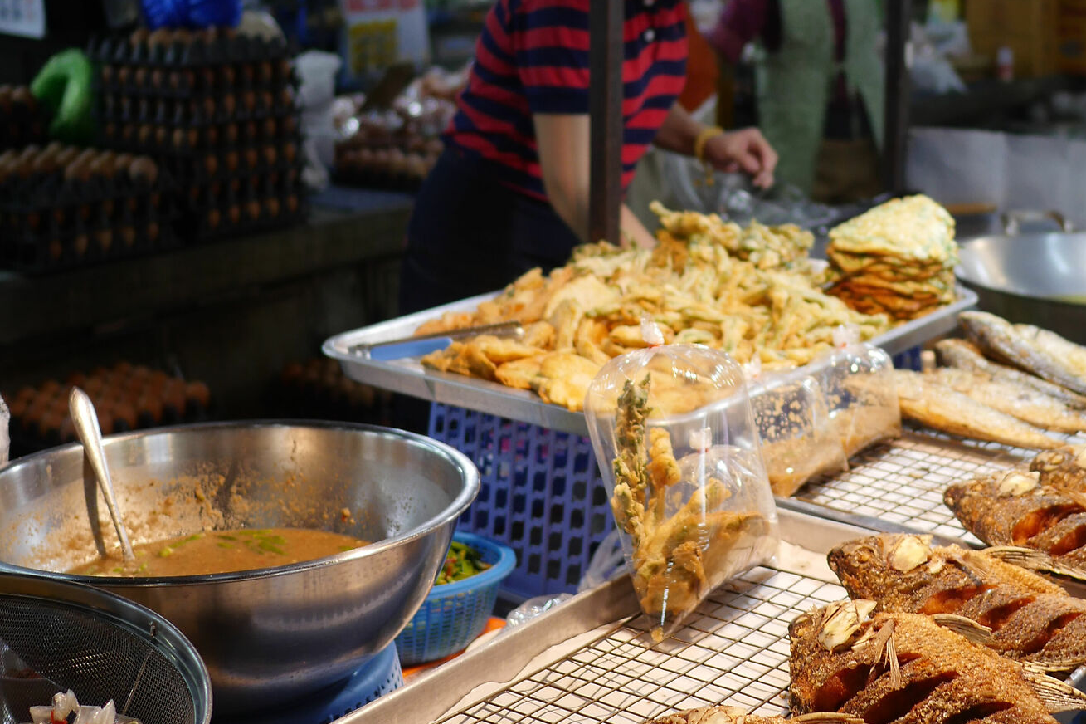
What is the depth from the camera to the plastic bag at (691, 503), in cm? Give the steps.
Opposite edges: (628, 352), (691, 610)
Actual size across the line of sight ≈ 19.8 cm
Apparent size = √((691 - 628)² + (610 - 352)²) = 266 px
Focal length ≈ 1730 px
Depth = focal length × actual size / apparent size = 1730 × 19.8 / 266 = 128.8 cm
